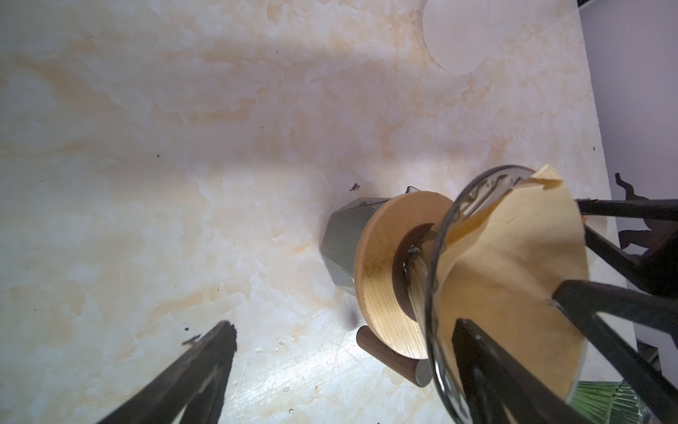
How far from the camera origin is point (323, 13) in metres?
0.258

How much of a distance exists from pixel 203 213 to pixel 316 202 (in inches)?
3.93

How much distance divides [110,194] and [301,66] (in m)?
0.194

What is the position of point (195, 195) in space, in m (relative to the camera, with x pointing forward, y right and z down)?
(0.199, -0.125, -0.005)

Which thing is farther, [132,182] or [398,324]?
[132,182]

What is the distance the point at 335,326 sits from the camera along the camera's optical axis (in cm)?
23.8

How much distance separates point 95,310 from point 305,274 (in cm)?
15.5

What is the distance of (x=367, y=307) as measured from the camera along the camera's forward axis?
0.135 metres

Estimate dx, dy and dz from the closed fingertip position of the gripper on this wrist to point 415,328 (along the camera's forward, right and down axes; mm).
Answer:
(53, 46, 23)

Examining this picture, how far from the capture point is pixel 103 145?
7.02 inches

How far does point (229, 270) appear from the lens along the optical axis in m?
0.205

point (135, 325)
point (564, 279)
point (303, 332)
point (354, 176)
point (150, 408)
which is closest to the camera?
point (150, 408)

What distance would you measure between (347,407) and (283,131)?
0.265 meters

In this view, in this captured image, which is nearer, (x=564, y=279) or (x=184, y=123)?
(x=564, y=279)

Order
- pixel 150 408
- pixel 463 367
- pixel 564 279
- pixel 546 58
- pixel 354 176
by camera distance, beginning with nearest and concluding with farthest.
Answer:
pixel 150 408
pixel 463 367
pixel 564 279
pixel 354 176
pixel 546 58

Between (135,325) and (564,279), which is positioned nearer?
(564,279)

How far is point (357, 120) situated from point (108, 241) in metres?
0.239

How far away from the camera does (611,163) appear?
0.523 m

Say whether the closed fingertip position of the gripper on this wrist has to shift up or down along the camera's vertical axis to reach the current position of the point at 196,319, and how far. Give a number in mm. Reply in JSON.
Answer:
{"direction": "down", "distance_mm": 40}

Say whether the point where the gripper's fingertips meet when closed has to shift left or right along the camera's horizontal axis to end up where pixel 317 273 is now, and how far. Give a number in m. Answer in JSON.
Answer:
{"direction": "left", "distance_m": 0.024}

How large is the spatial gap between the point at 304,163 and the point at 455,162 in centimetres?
20.6

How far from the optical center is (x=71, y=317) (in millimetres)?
165

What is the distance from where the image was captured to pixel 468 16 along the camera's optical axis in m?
0.261

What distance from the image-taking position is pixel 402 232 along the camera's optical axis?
0.148 m

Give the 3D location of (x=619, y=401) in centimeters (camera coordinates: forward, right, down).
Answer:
(30.0, 35.1, 23.9)

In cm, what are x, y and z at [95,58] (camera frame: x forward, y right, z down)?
(18.0, -19.0, -10.2)

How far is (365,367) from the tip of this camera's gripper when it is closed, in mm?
191
